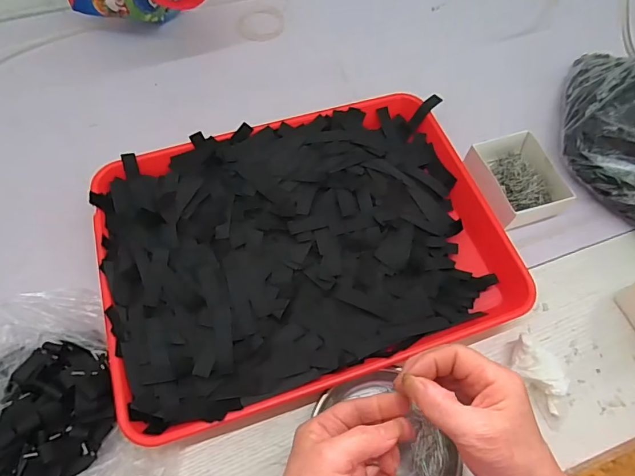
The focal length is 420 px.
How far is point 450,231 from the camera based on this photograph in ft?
1.51

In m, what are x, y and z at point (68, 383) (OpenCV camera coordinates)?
(-0.209, 0.122, 0.351)

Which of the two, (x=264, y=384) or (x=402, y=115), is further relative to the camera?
(x=402, y=115)

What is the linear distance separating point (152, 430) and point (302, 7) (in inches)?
23.61

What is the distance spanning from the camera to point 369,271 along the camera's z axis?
0.42m

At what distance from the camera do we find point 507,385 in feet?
0.90

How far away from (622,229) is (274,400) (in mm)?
435

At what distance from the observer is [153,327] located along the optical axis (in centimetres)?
39.0

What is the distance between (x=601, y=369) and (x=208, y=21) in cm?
66.7

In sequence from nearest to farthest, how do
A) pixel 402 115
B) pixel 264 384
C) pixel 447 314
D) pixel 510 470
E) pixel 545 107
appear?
pixel 510 470 < pixel 264 384 < pixel 447 314 < pixel 402 115 < pixel 545 107

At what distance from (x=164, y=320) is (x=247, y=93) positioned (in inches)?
13.93

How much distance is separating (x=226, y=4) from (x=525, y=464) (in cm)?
69.2

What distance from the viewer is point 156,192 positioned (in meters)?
0.47

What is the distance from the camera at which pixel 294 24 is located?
62.6 cm

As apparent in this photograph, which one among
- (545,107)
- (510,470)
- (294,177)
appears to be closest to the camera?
(510,470)

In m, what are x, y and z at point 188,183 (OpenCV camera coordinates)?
(-0.146, -0.061, 0.471)

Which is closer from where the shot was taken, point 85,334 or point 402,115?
point 85,334

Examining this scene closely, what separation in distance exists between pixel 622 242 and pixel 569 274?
81 mm

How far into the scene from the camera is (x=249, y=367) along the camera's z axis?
1.227 ft

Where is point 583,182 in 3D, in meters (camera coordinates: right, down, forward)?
(0.313, -0.065, 0.491)

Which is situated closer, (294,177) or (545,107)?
(294,177)

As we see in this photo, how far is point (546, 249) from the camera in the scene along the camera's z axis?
1.556ft

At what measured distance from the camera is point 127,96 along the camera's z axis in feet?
1.82
